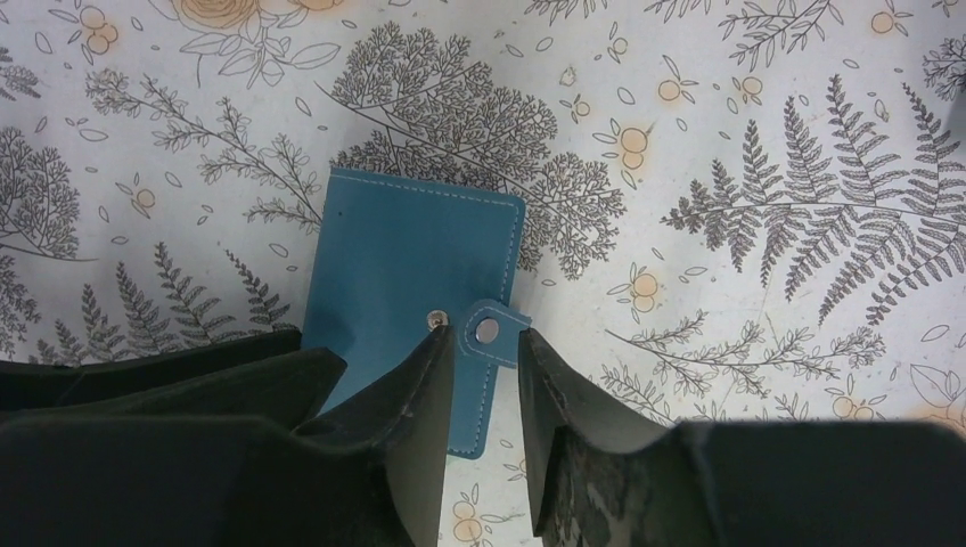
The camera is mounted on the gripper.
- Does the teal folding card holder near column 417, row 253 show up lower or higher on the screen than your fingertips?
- higher
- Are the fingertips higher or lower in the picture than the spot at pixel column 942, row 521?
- higher
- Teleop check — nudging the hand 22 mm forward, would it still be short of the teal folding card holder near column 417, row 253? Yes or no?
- yes
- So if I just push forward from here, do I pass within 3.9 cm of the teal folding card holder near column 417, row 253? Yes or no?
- yes
